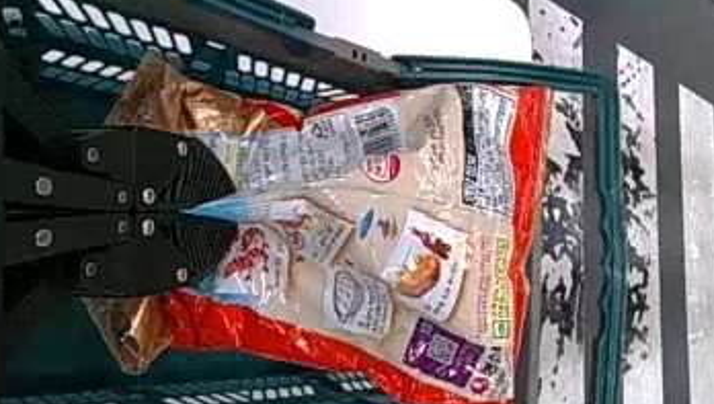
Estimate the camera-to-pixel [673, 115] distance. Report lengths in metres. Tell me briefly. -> Approximately 2.55 m.
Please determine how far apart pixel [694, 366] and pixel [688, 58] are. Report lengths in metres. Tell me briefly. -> Around 1.90 m, point to point.
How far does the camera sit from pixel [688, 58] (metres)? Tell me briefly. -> About 2.75 m.
